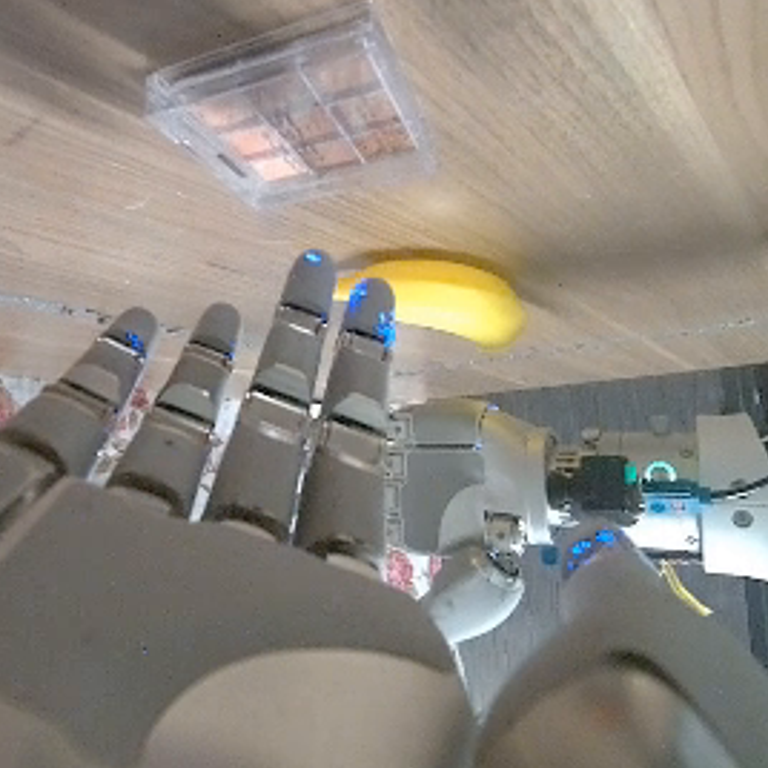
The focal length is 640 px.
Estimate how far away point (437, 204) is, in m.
0.27
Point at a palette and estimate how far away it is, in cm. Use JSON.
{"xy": [282, 104], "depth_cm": 18.4}
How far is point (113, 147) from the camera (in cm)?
22.0
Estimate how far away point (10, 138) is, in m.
0.21
